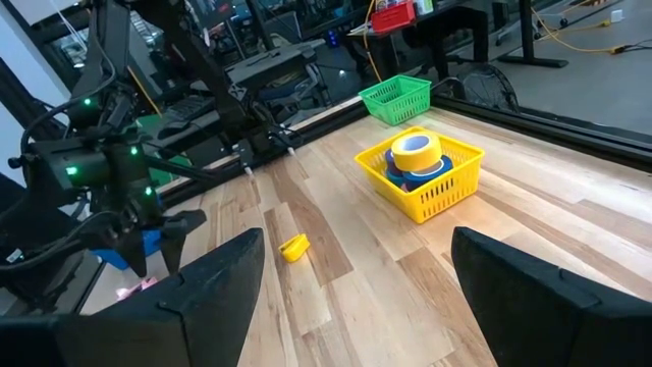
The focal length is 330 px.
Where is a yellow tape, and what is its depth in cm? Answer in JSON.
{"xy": [418, 146], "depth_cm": 42.6}
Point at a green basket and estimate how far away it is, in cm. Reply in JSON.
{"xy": [401, 106], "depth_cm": 67.1}
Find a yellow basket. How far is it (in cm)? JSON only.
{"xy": [422, 203], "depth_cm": 38.3}
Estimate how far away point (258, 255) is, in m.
0.10
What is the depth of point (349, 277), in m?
0.37
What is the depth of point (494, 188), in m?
0.41
